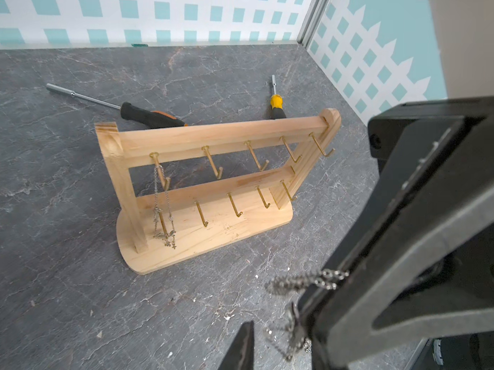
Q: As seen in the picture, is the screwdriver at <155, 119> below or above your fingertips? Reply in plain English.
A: In the picture, the screwdriver at <155, 119> is above the fingertips.
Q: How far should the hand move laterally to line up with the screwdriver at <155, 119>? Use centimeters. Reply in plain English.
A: Laterally, the screwdriver at <155, 119> lies away from the gripper tips by 19.6cm left.
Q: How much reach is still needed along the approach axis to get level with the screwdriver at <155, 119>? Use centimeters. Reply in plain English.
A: Along the tool axis, the screwdriver at <155, 119> sits beyond the tool tip by 32.1cm.
